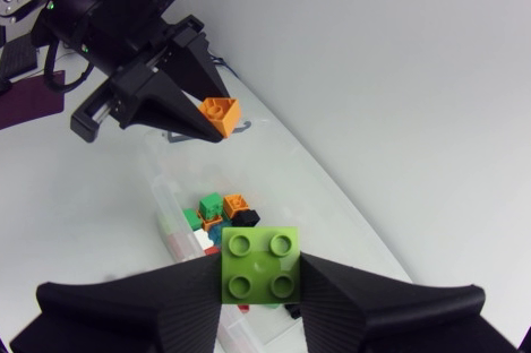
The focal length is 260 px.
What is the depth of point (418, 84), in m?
0.41
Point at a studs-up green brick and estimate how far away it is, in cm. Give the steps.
Location: (260, 249)
Edges: (260, 227), (260, 303)
Span in pixels = 303 - 227 = 76 px
Physical span ≈ 2.9 cm
Depth = focal length · physical span / span in pixels = 260 · 2.9 / 76 = 9.9 cm
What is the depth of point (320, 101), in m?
0.61
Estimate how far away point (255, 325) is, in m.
0.33
